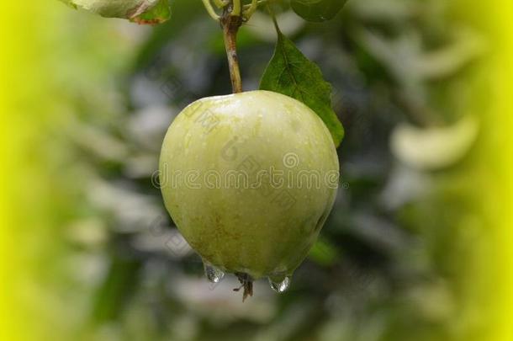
Can you tell if the stem @ <232, 44> is more than 27 cm away from the camera? Answer in JSON.
Answer: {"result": true}
The surface at <292, 231> from the apple @ <249, 183>, distance in centimeters? Answer in JSON.
Answer: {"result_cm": 2.7}
Give me the range from the camera to the surface at <181, 156>. Give it in centimeters. Answer in JSON.
Answer: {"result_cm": 40.4}
